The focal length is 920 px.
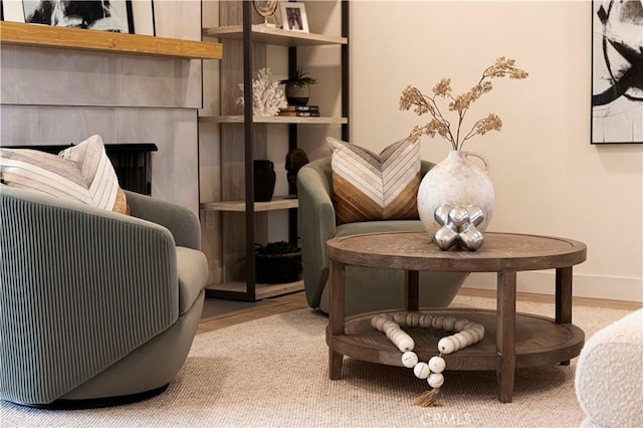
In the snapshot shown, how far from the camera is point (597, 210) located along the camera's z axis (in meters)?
4.91

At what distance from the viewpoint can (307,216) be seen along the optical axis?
13.9 ft

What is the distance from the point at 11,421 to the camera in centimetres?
276

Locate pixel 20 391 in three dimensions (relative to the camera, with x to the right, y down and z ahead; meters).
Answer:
(-0.92, 0.54, 2.82)

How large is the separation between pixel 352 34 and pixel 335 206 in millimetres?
1627

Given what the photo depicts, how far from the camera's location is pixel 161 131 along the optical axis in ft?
15.5

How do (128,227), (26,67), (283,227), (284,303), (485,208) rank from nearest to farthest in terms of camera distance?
(128,227), (485,208), (26,67), (284,303), (283,227)

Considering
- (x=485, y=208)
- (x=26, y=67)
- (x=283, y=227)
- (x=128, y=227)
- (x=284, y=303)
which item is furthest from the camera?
(x=283, y=227)

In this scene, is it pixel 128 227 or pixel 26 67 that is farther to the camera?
pixel 26 67

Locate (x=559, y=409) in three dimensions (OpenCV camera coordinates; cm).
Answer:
(74, 61, 289)

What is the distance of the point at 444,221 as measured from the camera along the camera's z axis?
10.5 feet

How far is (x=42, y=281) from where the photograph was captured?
9.00 ft

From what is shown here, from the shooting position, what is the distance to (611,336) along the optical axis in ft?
4.58

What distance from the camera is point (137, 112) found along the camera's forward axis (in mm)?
4574

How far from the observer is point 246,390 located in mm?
3109

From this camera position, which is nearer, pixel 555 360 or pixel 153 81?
pixel 555 360

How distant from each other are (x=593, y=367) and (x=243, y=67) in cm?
385

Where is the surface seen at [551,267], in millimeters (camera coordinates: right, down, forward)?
(750, 176, 3018)

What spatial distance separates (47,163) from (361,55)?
293 centimetres

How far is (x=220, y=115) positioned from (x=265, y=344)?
1824 millimetres

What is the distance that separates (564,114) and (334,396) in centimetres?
258

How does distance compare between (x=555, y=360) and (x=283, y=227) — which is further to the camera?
(x=283, y=227)

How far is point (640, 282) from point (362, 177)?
1.58 m
